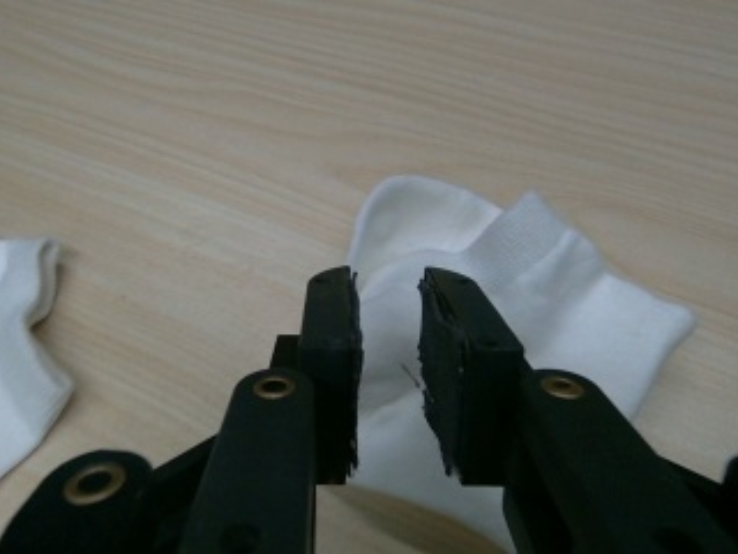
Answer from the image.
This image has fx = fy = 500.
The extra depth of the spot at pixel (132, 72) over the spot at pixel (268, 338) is 2.8 in.
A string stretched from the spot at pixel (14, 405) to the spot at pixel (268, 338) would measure 3.0 in.
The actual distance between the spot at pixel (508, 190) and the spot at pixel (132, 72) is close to 6.9 in.
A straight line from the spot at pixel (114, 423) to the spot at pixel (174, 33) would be 7.6 in long.
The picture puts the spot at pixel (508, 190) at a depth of 7.4 in.
